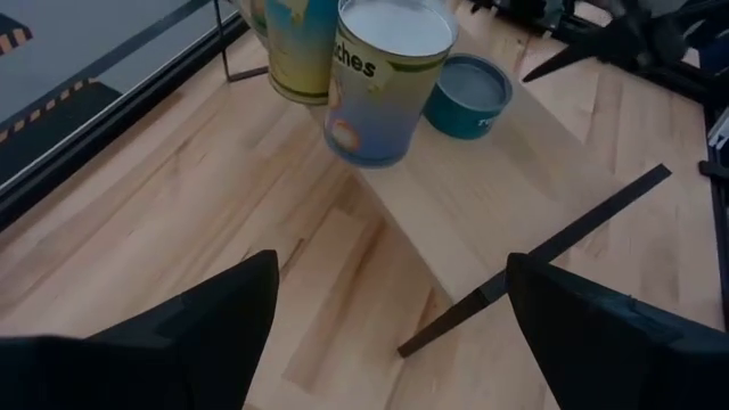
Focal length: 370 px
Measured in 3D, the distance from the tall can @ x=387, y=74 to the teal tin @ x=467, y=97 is 12.0cm.
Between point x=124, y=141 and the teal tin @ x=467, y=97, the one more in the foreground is the teal tin @ x=467, y=97.
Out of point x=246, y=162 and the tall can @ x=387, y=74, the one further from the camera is point x=246, y=162.
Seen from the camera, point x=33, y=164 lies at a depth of 36.0cm.
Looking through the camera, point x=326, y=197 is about 42.2cm away.
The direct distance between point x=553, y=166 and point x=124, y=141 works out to 44.0cm.
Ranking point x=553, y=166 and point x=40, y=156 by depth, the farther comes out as point x=40, y=156.
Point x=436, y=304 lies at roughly 38.3cm from the camera.
